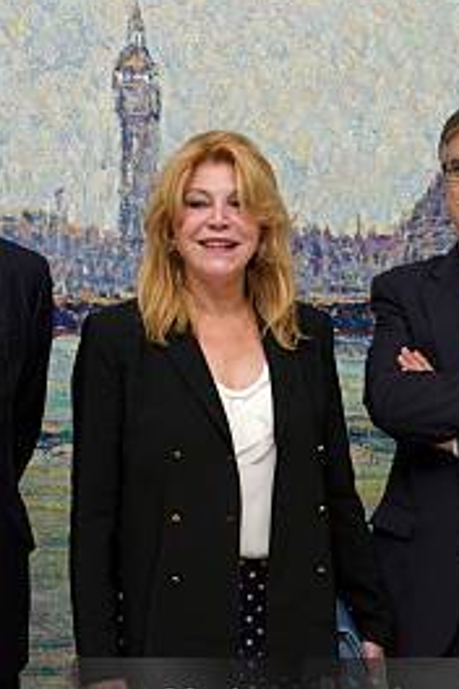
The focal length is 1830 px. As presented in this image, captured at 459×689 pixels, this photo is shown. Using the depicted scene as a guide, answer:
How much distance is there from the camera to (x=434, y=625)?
10.5 ft

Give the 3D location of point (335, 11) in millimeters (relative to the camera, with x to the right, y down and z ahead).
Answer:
(224, -703, 3941)

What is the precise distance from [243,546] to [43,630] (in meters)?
0.96

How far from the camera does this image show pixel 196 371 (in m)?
2.96

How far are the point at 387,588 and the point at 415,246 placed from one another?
98 centimetres

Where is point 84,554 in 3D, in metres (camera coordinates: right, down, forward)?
(-0.24, 0.34, 2.98)

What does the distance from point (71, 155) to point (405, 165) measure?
0.72 metres

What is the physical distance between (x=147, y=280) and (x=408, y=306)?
1.77 feet

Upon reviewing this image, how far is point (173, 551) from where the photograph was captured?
293cm

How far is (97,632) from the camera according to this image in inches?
117

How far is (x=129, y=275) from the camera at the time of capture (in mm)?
3901

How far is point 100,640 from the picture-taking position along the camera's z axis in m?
2.98

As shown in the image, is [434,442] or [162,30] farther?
[162,30]

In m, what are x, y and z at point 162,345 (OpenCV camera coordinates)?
(-0.11, 0.00, 2.98)

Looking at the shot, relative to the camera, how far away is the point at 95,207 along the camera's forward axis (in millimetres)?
3882

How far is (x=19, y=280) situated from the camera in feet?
10.4

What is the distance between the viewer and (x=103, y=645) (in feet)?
9.77

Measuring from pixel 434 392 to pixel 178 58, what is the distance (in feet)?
3.57

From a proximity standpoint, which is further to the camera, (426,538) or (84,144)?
(84,144)

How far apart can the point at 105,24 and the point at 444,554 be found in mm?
1373

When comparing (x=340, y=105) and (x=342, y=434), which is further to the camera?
(x=340, y=105)
